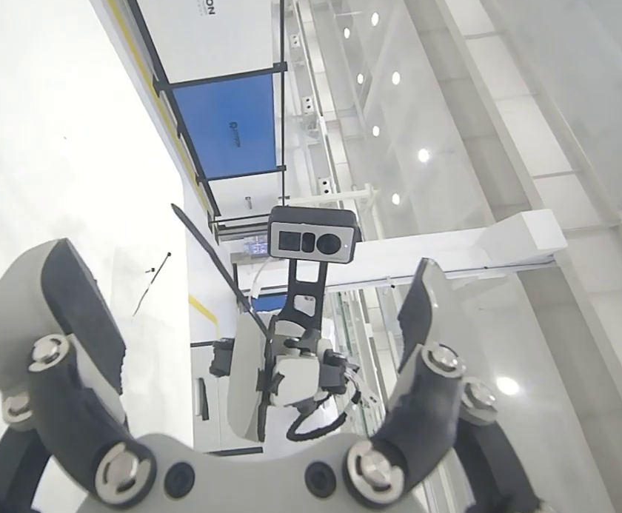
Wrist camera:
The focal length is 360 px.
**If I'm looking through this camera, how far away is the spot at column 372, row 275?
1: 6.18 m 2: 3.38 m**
2

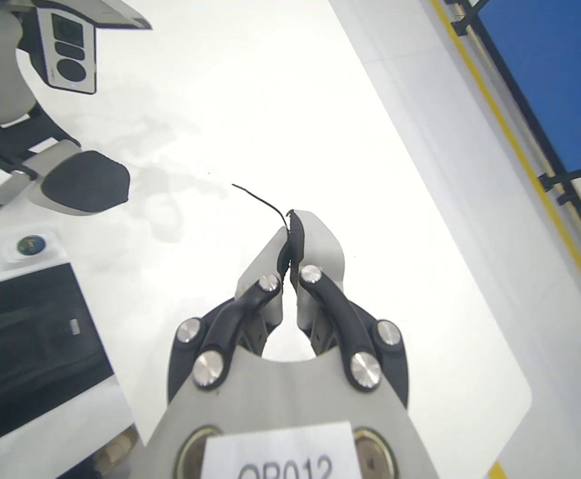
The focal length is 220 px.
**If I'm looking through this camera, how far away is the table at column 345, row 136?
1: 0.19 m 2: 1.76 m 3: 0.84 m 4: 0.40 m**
4

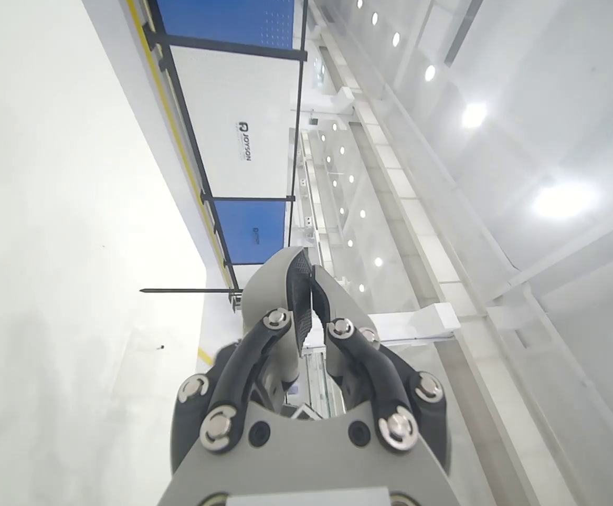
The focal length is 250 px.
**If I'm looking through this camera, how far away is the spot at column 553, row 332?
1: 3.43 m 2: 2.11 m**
2

